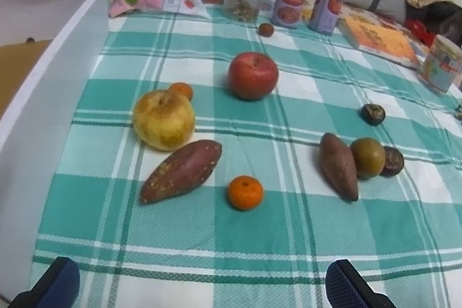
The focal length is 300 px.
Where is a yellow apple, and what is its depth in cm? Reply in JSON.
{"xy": [162, 117], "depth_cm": 29.0}
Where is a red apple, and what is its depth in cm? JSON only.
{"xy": [254, 73], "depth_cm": 36.3}
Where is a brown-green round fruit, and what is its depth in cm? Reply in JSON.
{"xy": [367, 152], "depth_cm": 30.3}
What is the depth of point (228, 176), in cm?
30.9
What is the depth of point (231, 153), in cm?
33.0
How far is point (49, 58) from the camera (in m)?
0.25
